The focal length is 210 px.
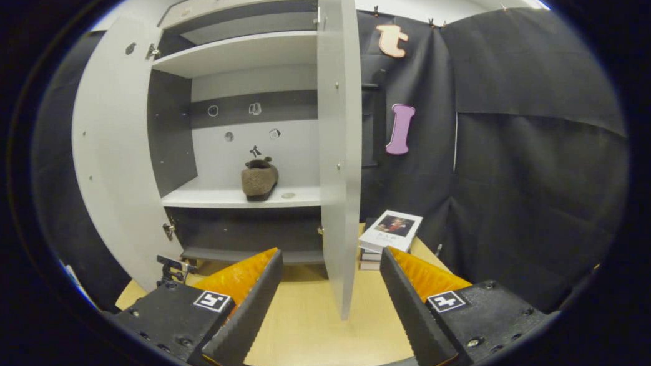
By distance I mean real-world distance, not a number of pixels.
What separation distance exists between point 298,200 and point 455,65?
1.21 m

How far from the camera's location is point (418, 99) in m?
0.90

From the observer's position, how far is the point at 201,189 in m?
0.54

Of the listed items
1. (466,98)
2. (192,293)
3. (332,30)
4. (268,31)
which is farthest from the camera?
(466,98)

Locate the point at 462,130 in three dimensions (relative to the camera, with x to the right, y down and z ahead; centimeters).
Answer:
(77.4, -33.2, 90.0)

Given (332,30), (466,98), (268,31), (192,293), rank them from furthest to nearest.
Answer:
(466,98)
(268,31)
(332,30)
(192,293)

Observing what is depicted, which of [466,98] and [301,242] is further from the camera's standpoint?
[466,98]

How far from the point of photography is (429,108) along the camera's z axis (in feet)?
3.01

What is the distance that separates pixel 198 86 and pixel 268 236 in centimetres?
69.1

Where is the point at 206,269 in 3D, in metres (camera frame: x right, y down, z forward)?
(-0.432, 0.359, 0.565)

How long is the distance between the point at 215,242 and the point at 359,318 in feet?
1.65

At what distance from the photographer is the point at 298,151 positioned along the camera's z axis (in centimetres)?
70.8

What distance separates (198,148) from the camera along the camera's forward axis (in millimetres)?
654

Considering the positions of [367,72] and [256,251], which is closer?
[256,251]

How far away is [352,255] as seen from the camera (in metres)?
0.23

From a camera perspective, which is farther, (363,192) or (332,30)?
(363,192)

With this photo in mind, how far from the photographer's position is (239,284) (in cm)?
9.2

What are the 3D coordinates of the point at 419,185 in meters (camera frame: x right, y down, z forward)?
(0.535, 0.021, 1.055)

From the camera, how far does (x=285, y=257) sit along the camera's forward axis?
51.7 centimetres

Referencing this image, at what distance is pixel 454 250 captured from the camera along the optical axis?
103.6cm

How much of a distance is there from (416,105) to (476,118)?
353 mm

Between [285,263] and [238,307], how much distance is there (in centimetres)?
47.2

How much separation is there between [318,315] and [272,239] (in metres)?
0.31
